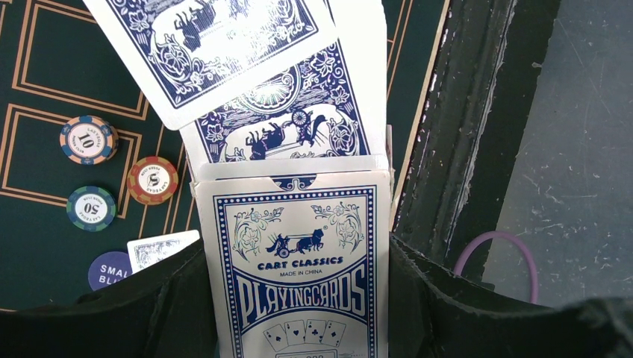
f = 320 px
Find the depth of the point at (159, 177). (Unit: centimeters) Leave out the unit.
27.7
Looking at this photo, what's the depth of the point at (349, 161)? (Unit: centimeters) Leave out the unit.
10.7
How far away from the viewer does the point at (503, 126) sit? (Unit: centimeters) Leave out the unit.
33.2
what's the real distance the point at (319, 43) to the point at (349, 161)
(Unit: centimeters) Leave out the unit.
3.9
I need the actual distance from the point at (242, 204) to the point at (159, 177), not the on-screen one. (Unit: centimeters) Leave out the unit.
20.7
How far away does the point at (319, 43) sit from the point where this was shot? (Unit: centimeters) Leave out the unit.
10.0
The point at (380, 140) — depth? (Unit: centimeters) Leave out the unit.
10.8
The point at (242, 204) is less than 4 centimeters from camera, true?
no
